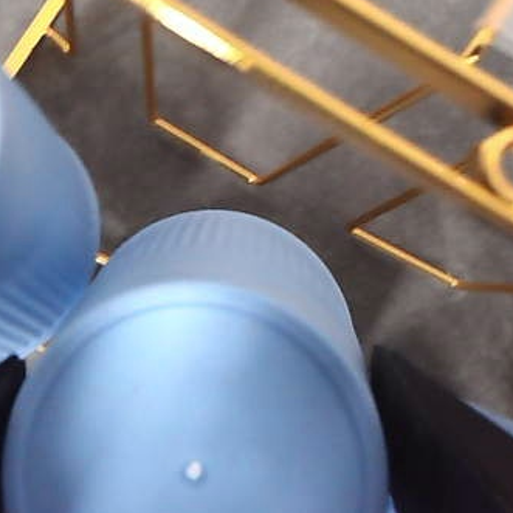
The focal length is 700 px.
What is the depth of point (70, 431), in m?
0.099
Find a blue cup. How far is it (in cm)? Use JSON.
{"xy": [194, 439], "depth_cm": 9.9}
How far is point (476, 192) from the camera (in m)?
0.086
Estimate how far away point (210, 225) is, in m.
0.129
